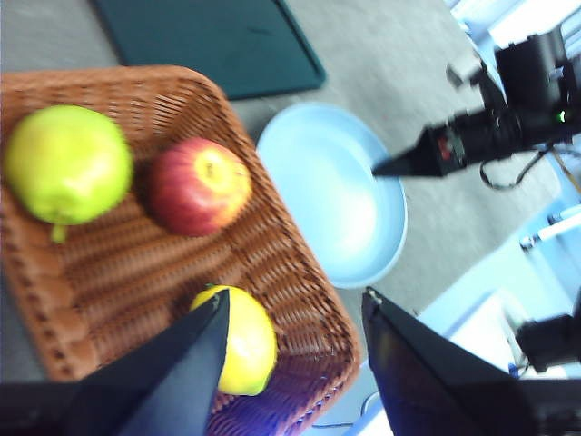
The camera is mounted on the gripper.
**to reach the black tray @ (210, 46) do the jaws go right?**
no

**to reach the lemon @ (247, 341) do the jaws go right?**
no

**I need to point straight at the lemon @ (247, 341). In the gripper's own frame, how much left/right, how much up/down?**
34 mm to the left and 104 mm down

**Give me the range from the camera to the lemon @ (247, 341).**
280 mm

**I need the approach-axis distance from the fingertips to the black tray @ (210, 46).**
388 mm

